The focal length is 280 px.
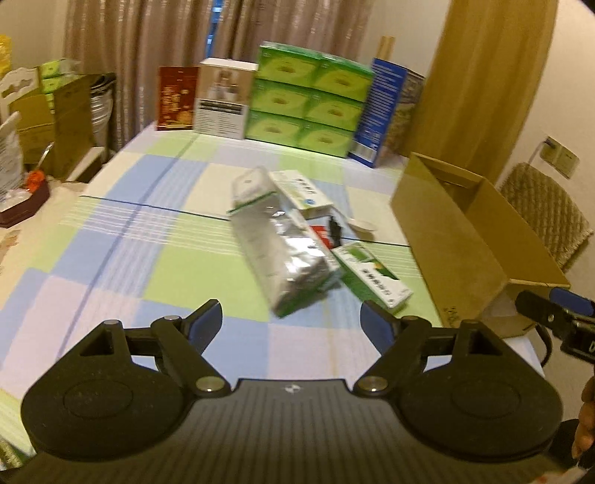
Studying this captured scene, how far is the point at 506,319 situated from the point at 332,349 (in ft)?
0.818

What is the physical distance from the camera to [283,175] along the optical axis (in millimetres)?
506

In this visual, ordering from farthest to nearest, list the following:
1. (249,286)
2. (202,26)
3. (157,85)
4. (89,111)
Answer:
(202,26), (89,111), (157,85), (249,286)

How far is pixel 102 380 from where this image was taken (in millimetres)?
51

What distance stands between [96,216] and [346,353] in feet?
1.331

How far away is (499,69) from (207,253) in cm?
104.0

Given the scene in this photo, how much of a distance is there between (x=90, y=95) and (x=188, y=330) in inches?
57.52

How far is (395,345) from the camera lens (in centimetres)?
7.8

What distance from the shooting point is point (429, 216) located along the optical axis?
410 mm

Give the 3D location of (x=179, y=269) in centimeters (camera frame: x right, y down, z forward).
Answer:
(-14.2, 4.1, 32.6)

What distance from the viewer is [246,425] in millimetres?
47

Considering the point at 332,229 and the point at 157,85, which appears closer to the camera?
the point at 332,229

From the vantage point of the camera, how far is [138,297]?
0.915 feet

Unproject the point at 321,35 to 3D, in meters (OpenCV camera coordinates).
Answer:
(0.150, -1.065, 1.189)

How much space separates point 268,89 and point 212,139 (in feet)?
0.589

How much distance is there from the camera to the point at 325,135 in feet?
2.143

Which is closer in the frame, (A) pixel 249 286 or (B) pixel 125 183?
(A) pixel 249 286

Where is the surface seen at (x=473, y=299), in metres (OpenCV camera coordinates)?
(0.225, 0.078, 0.286)

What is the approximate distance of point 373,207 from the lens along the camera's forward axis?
0.541 m

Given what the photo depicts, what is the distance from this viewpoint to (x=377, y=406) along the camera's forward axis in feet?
0.170

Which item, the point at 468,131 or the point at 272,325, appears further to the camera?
the point at 468,131

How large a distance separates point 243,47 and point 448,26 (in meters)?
1.073

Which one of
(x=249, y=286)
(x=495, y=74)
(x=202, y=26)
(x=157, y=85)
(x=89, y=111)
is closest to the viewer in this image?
(x=249, y=286)
